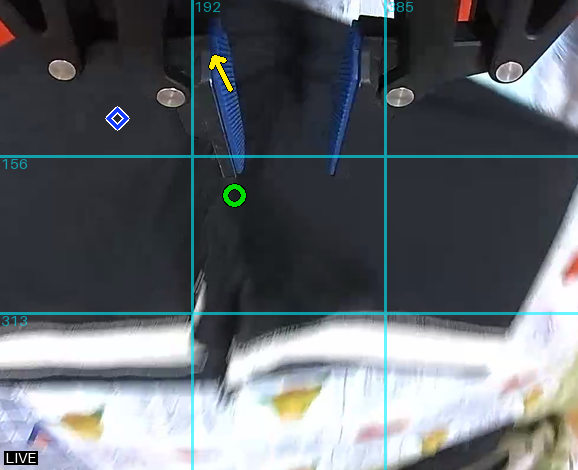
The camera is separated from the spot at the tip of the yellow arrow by 3 in.
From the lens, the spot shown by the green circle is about 8 in away.
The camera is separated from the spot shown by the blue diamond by 7 in.
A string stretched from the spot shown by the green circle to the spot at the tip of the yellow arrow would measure 6 in.
